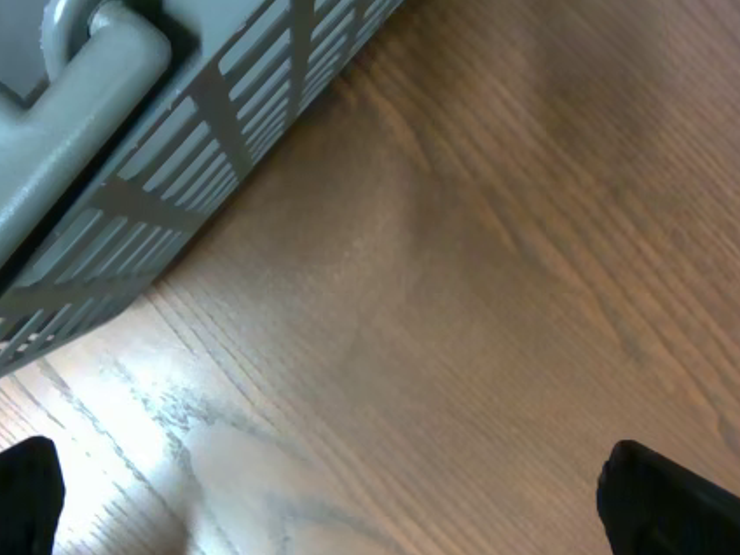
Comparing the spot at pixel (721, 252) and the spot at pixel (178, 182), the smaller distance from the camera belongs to the spot at pixel (178, 182).
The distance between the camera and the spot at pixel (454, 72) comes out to 35.8 cm.
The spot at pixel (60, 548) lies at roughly 33.0 cm from the camera.
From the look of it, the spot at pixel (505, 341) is 35.9 cm from the camera.
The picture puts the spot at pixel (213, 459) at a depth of 34.0 cm.
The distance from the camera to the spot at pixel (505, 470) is 35.7 cm.
